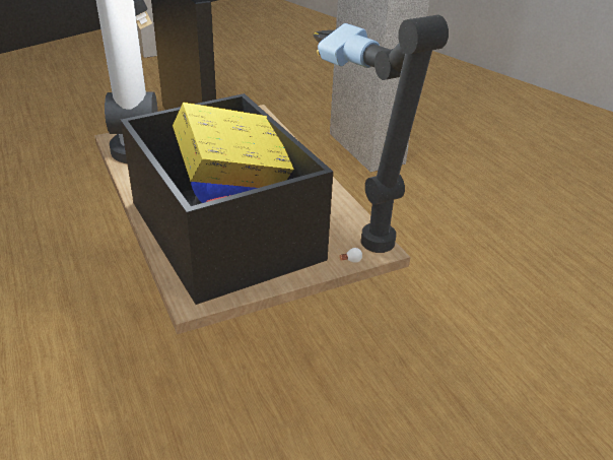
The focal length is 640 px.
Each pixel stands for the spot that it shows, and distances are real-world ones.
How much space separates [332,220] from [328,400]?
0.622 meters

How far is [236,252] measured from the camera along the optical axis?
121.2 cm

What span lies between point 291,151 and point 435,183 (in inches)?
62.46

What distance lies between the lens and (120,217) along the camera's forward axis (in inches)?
99.24

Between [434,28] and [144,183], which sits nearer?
[434,28]

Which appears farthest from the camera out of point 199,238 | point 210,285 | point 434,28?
point 210,285

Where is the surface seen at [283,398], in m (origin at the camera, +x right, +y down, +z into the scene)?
(-0.066, 0.484, 1.830)

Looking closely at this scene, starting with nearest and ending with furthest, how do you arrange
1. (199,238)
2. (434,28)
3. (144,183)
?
(434,28) < (199,238) < (144,183)

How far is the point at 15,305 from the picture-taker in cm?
209.6

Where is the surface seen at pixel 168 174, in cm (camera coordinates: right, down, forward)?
(-32.7, -13.3, 150.0)

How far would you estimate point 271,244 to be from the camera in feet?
4.090

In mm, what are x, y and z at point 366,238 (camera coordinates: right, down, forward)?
(129, 17, 1372)

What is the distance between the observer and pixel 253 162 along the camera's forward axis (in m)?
1.273

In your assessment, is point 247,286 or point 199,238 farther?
point 247,286

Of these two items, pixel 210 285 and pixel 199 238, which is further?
pixel 210 285

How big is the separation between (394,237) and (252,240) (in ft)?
1.095

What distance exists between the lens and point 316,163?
1254mm

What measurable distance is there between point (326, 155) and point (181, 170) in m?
1.526

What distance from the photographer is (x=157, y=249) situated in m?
1.367

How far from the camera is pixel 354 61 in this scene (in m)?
1.323

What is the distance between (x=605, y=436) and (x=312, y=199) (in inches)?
45.17

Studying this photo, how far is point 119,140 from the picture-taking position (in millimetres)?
1681

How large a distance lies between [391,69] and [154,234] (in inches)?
23.93
